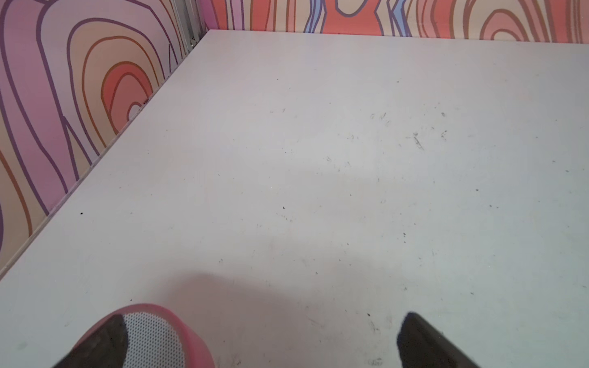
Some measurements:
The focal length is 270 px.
Point [68, 109] lies at roughly 280 mm from the camera.
The depth at point [253, 310] is 179 mm.
Depth-wise, of point [542, 143] and point [208, 62], the nearer is point [542, 143].
Measured from the camera, the closer of point [444, 155] and point [307, 48] is point [444, 155].
The estimated depth of point [437, 69] from the camera is 351 mm.
